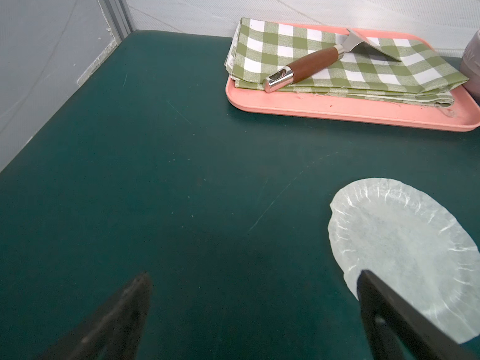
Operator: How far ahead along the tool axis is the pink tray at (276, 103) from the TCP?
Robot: 8.0 in
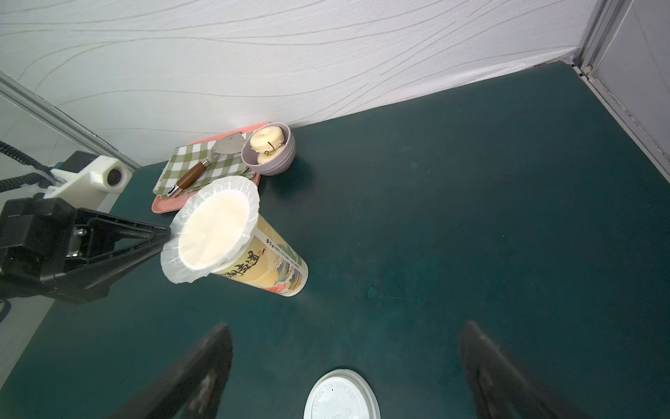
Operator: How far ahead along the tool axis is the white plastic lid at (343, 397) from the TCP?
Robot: 3.6 in
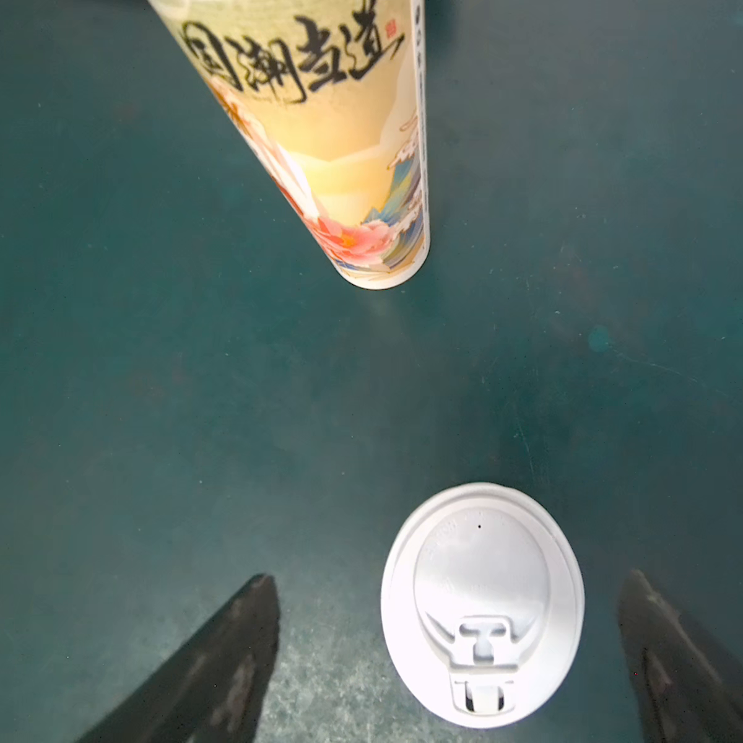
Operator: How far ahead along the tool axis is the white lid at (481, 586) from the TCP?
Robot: 2.6 in
